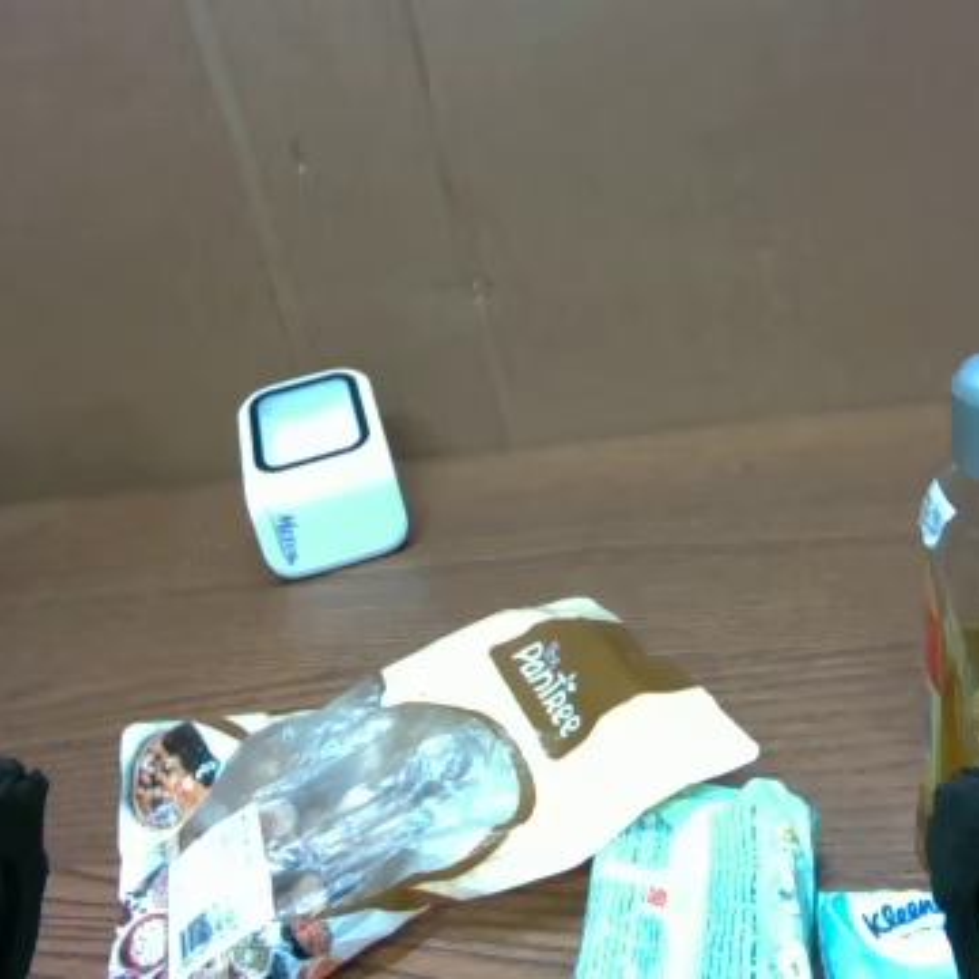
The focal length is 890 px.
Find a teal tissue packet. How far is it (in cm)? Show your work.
Position in the image: (700, 879)
Endpoints: (594, 878), (814, 878)
Apparent span = 814 - 594 = 220 px
Real span ≈ 6.5 cm
Depth = focal length * real span / apparent span = 890 * 6.5 / 220 = 26.3 cm
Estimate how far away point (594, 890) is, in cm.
26.7
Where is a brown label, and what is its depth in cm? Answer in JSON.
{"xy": [575, 667], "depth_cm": 34.8}
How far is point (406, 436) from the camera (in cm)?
67.5
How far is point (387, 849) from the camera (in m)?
0.30
